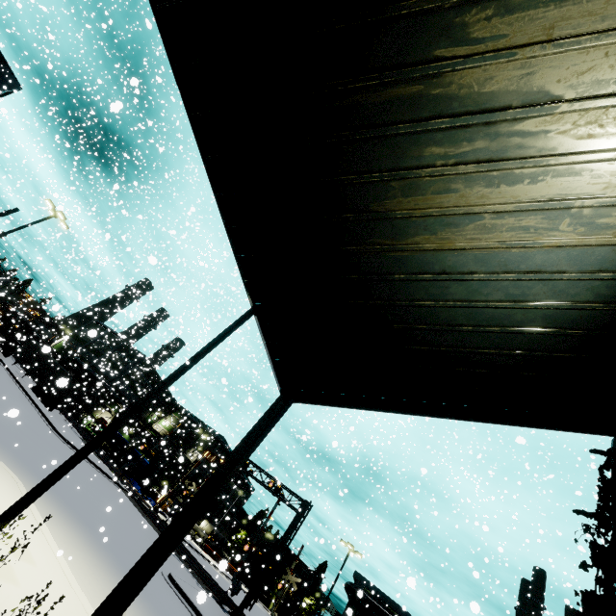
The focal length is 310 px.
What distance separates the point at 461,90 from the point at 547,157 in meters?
1.15

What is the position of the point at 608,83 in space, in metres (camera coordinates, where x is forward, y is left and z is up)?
(2.79, -2.72, 2.03)

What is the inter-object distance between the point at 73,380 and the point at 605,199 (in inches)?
1797

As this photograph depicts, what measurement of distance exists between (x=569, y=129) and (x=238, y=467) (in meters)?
6.89

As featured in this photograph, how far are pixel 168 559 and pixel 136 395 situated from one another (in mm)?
47465

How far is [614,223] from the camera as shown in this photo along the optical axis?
3467 mm

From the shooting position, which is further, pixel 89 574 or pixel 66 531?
pixel 66 531

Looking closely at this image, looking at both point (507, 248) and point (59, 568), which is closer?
point (507, 248)

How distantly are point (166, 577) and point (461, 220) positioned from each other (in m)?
21.9

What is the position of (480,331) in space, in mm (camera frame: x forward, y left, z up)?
(4773, -2678, -365)

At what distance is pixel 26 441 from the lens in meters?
15.7

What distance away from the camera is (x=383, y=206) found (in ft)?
12.8

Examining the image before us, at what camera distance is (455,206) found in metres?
3.72

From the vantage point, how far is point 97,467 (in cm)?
2830

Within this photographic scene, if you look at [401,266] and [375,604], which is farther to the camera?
[375,604]

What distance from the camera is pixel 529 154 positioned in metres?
3.24

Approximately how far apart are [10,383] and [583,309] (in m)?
38.6

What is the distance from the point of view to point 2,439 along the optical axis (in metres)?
12.7

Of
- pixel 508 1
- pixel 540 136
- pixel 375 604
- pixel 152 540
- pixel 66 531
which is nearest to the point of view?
pixel 508 1

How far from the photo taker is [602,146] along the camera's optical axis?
3.07 metres

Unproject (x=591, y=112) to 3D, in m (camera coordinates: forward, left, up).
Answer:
(2.93, -2.70, 1.87)

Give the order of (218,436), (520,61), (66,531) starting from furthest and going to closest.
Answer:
1. (218,436)
2. (66,531)
3. (520,61)

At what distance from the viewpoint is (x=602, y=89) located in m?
2.82
